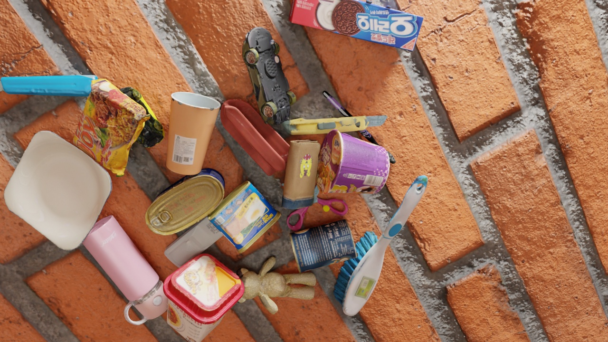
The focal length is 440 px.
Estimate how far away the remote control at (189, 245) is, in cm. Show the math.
Edges: (169, 261), (214, 225)
Real size across the line of sight ≈ 10.4 cm
Size in the image = √((214 - 169)² + (261 - 225)²) = 58 px
Depth = focal length × real size / size in the image = 440 × 10.4 / 58 = 78.9 cm
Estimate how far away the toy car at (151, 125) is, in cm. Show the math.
Edges: (129, 86), (150, 147)
Real size across the line of sight ≈ 10.6 cm
Size in the image = √((150 - 129)² + (147 - 86)²) = 65 px
Depth = focal length × real size / size in the image = 440 × 10.6 / 65 = 71.8 cm
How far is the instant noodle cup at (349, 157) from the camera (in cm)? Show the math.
Edges: (318, 162), (390, 162)
Real size across the line of sight ≈ 12.4 cm
Size in the image = 390 - 318 = 72 px
Depth = focal length × real size / size in the image = 440 × 12.4 / 72 = 75.8 cm
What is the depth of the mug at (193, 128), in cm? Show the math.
Edges: (196, 93), (190, 175)
Real size across the line of sight ≈ 13.5 cm
Size in the image = √((196 - 190)² + (175 - 93)²) = 82 px
Depth = focal length × real size / size in the image = 440 × 13.5 / 82 = 72.4 cm
